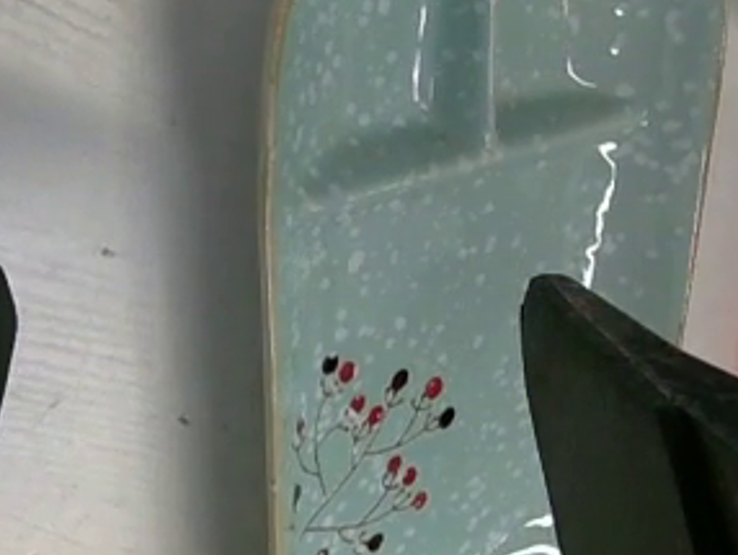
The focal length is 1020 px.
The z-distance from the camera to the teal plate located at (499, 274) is 262mm.
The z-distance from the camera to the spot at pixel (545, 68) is 244mm.
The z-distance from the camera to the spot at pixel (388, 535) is 272mm.
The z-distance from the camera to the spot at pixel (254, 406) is 238mm.
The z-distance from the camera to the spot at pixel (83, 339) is 203mm.
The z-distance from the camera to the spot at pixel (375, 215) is 227mm.
